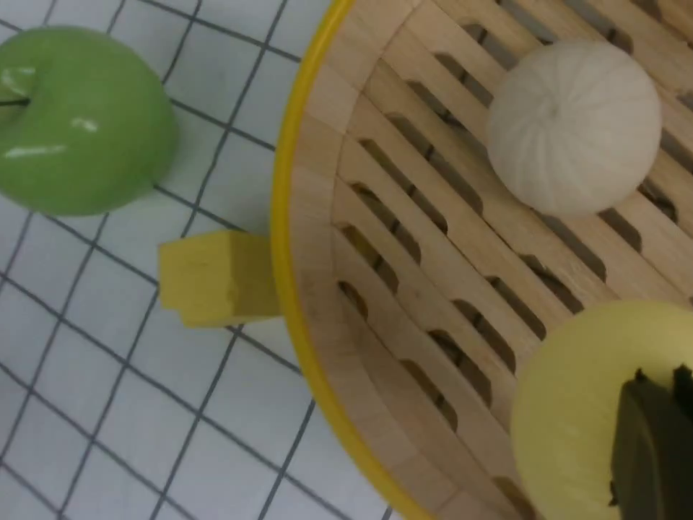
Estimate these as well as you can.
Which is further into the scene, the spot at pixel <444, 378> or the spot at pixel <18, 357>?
spot at pixel <18, 357>
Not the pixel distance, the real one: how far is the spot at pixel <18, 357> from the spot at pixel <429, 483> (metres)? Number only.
0.300
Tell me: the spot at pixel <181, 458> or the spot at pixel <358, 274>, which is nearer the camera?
spot at pixel <358, 274>
